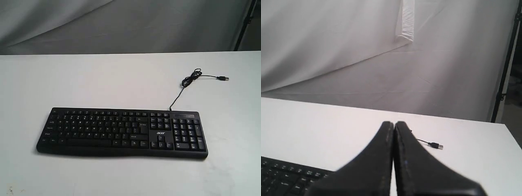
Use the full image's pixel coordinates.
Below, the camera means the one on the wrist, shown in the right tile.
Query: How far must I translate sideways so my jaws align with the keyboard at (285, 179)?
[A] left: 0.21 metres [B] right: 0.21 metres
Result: [A]
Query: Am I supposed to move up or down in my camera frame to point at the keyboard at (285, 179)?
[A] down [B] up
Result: [A]
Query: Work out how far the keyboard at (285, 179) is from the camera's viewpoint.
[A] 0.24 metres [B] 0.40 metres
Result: [B]
